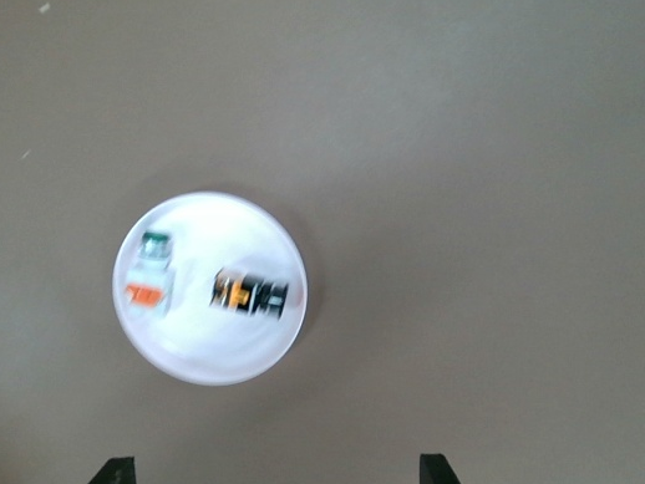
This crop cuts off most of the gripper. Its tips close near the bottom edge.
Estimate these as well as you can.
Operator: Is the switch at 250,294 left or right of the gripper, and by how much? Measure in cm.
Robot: Probably 4.0 centimeters to the left.
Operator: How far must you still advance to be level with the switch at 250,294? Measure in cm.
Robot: 28.2 centimeters forward.
